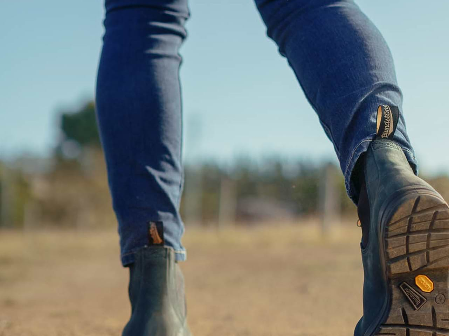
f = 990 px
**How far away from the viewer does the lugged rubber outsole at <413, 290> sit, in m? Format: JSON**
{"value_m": 1.228}

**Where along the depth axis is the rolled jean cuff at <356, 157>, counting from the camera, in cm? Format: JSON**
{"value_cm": 128.1}

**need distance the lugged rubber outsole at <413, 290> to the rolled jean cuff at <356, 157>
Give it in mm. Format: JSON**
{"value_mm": 190}

